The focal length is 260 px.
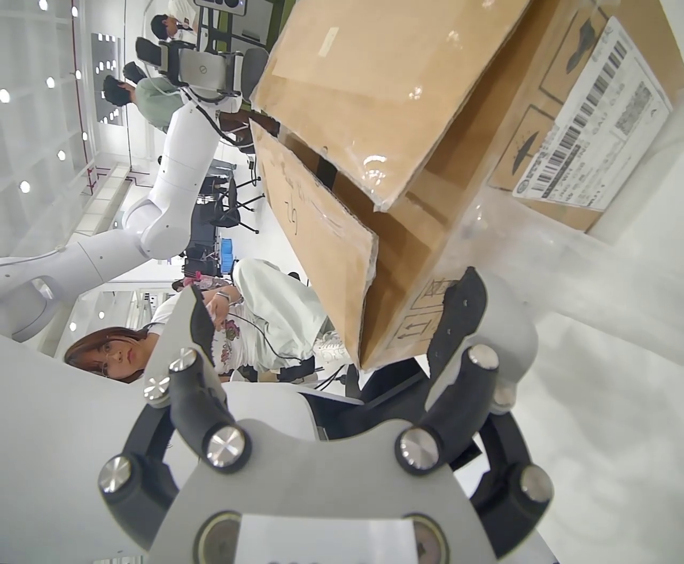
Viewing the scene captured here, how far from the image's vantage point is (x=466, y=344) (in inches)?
3.00

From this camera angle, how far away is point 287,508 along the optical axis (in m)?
0.048

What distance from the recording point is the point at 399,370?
2.496 feet

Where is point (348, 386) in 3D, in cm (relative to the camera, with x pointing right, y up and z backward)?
(6.7, -43.2, -94.2)

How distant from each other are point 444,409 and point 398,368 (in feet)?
2.511

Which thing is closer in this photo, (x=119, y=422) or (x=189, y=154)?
(x=119, y=422)

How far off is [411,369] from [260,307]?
0.532 metres

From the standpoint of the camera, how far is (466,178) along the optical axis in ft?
0.372

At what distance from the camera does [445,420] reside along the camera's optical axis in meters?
0.061

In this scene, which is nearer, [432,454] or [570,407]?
[432,454]

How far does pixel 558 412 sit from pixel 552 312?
0.089m

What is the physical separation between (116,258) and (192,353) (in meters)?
0.539

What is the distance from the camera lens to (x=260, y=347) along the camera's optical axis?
3.623 ft

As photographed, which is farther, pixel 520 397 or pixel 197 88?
pixel 197 88

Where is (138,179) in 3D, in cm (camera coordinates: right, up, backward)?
(-417.7, 200.9, -542.6)

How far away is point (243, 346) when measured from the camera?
116.0cm

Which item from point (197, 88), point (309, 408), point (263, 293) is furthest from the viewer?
point (263, 293)

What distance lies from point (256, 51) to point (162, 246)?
1.345ft

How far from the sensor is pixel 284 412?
1.396ft

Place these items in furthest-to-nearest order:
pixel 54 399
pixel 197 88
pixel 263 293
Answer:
pixel 263 293 → pixel 197 88 → pixel 54 399

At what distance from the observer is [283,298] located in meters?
0.869

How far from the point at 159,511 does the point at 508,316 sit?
10.6 cm

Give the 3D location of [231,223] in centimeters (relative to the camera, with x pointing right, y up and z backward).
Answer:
(-137.9, 66.2, -356.1)
